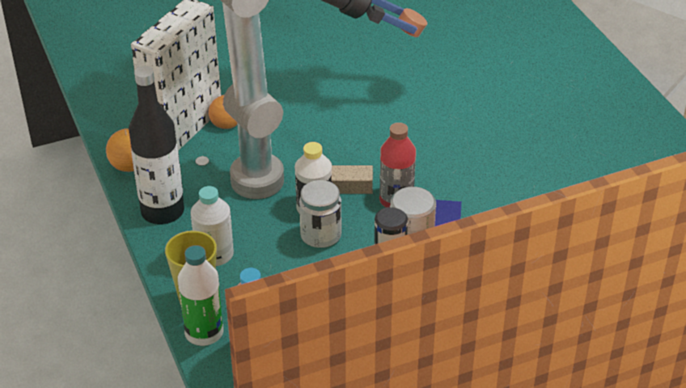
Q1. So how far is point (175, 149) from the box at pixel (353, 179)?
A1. Estimated: 0.32 m.

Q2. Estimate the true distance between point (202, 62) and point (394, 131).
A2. Straight line: 0.41 m.

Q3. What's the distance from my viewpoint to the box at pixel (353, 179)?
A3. It's roughly 2.28 m from the lens.

